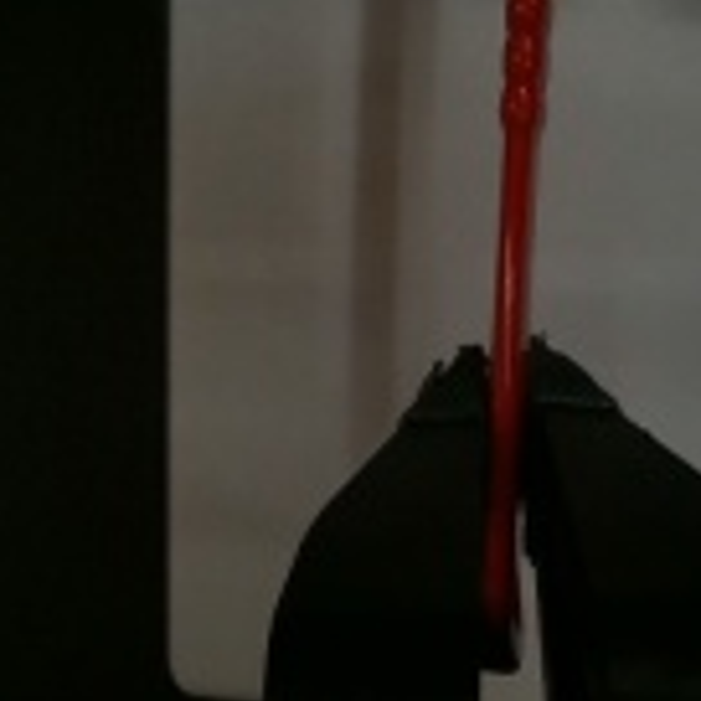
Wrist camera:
The estimated depth of the spot at [182, 322] from the camera is 25.4 cm.
The segment joining the spot at [249, 54] and the spot at [182, 322] has a length of 6.4 cm.
The spot at [291, 208] lies at a distance from the spot at [38, 574] of about 12.2 cm.
In the real scene, the spot at [260, 373] and the spot at [157, 126] are separated by 6.6 cm, point to point.
